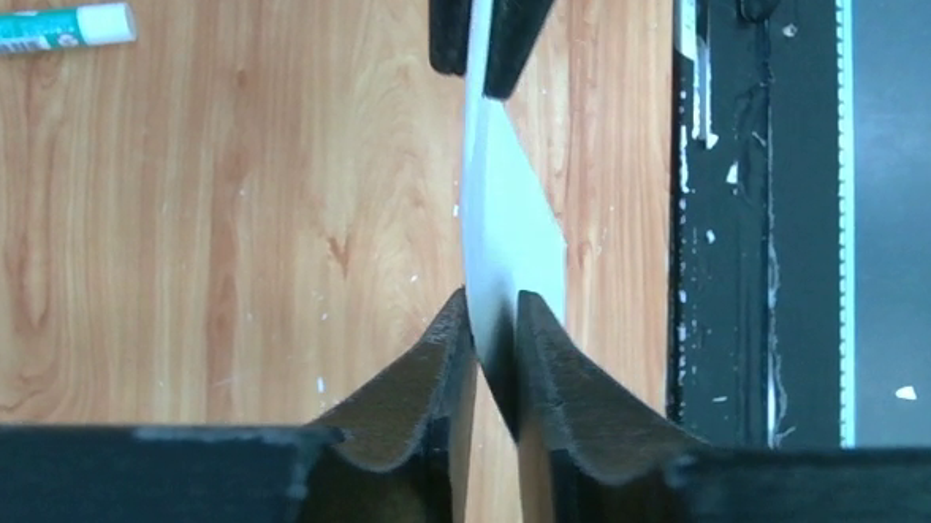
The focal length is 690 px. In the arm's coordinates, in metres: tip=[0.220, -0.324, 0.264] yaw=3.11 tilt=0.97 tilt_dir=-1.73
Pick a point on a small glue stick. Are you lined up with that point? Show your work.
Small glue stick: at (92, 24)
Spot straight below the gripper: (415, 281)
Offset right in the picture ~ -0.170 m
Offset up in the picture ~ 0.130 m
Picture right, in the arm's axes = (cos(yaw), sin(yaw)) = (cos(3.11), sin(3.11)) = (-1.000, 0.032)
Picture up, in the arm's axes = (-sin(yaw), cos(yaw)) = (-0.032, -1.000)
Move = offset right * picture right + offset up * picture up = -0.170 * (-1.000, 0.032) + 0.130 * (-0.032, -1.000) = (0.166, -0.135) m
New position = tip + move = (0.220, -0.324) + (0.166, -0.135) = (0.386, -0.459) m
Length of the move = sqrt(0.166**2 + (-0.135)**2) = 0.214 m
Lined up (within 0.02 m)? 0.214 >= 0.02, so no
